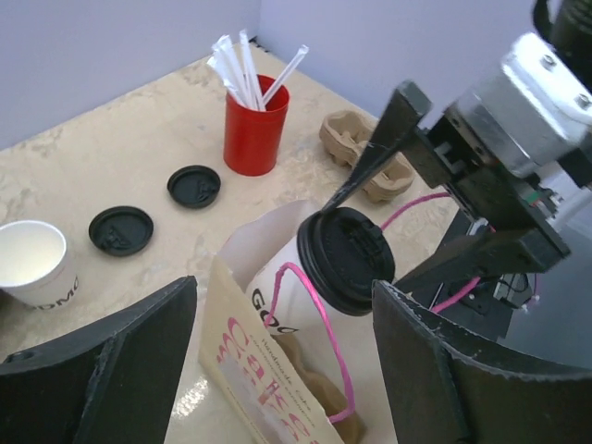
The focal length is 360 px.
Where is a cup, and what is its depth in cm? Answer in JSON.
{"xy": [38, 273], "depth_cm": 41.3}
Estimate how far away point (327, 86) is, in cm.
97.0
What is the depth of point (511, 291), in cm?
64.0
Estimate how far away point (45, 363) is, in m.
0.062
